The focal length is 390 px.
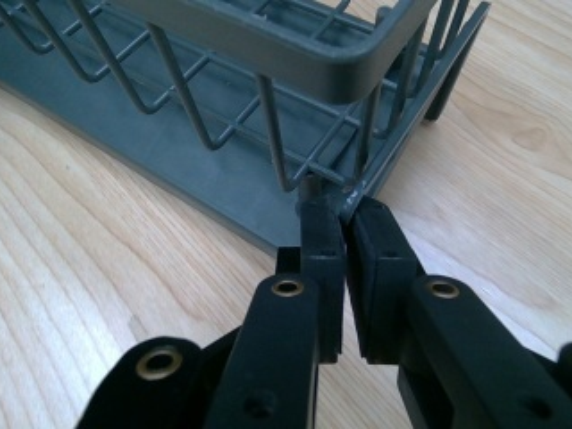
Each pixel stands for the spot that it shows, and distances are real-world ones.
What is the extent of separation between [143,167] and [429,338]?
0.138m

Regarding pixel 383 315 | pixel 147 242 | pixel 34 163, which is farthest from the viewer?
pixel 34 163

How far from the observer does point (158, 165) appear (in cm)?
16.4

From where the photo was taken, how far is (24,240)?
166 millimetres

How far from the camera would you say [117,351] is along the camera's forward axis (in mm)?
144

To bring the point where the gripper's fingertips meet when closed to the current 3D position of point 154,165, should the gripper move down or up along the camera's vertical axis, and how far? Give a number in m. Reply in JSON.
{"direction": "up", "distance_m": 0.027}

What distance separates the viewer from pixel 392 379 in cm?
13.1

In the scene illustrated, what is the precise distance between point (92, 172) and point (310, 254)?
0.451 feet

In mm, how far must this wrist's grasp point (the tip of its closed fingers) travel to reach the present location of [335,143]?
41

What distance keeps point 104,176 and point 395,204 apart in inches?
5.01

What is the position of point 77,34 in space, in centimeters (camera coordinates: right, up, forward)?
(-10.2, 8.9, 19.7)

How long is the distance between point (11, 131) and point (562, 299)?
24.8cm

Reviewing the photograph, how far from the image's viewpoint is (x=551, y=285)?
138 mm

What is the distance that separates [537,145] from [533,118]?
0.049ft

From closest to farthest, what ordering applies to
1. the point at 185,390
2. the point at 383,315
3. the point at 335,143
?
the point at 185,390 → the point at 383,315 → the point at 335,143

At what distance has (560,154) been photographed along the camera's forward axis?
0.162 m

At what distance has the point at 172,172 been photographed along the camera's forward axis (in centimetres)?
16.2

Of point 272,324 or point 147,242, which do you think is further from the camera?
point 147,242

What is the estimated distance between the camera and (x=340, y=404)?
130 mm

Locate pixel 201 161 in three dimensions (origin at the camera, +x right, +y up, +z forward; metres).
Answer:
(-0.034, 0.021, 0.160)

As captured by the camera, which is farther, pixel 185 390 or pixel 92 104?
pixel 92 104

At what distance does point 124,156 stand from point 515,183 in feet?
0.544

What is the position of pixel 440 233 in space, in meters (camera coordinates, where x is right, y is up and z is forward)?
(0.062, -0.007, 0.151)

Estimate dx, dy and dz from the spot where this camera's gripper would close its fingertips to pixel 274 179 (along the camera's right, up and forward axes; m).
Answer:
(-0.020, 0.020, 0.035)

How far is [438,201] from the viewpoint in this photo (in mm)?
157

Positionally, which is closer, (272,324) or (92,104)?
(272,324)

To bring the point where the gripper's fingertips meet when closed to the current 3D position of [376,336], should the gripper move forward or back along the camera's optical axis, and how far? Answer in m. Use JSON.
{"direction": "back", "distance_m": 0.034}
